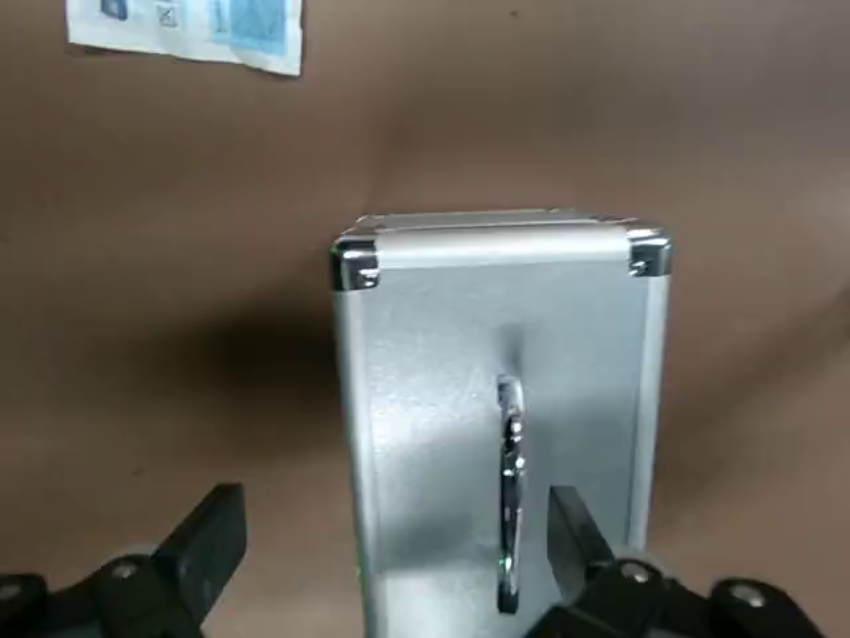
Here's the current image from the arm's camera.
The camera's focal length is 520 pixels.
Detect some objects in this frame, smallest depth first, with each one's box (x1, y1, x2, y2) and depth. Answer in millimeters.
1. silver metal case: [332, 210, 672, 638], 236 mm
2. white blue plastic packet: [66, 0, 303, 76], 331 mm

